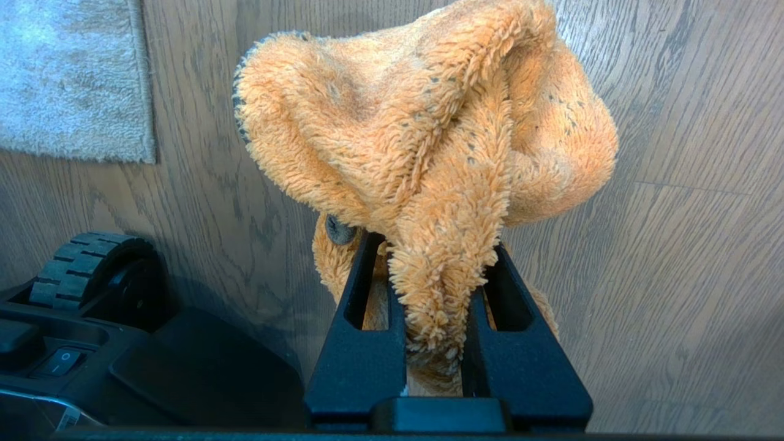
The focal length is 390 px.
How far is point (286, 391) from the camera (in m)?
0.47
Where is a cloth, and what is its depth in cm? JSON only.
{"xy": [75, 90], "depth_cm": 40.3}
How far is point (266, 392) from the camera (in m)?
0.45
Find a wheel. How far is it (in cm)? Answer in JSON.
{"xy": [90, 258], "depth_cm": 40.2}
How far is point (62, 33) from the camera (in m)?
0.39
